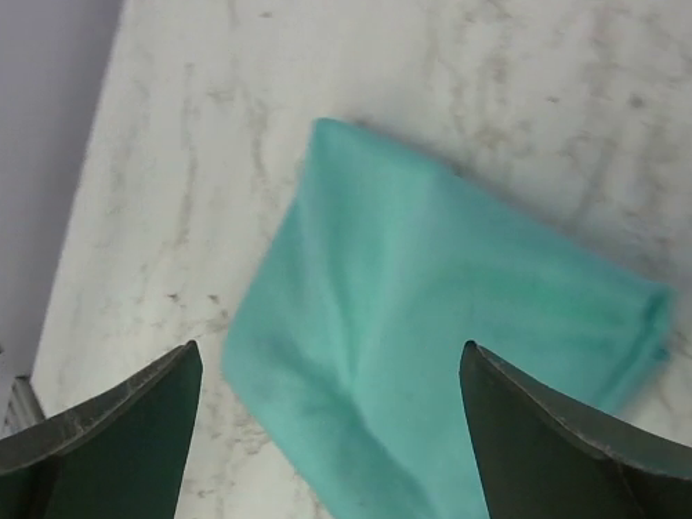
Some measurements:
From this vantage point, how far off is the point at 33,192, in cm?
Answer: That's 69.1cm.
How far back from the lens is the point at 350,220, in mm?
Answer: The depth is 310mm.
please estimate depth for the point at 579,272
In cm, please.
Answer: Approximately 22.2cm.
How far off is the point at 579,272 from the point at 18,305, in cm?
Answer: Close to 75.5cm.
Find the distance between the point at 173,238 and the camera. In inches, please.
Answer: 19.4in or so.
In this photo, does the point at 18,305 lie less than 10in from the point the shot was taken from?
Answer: No
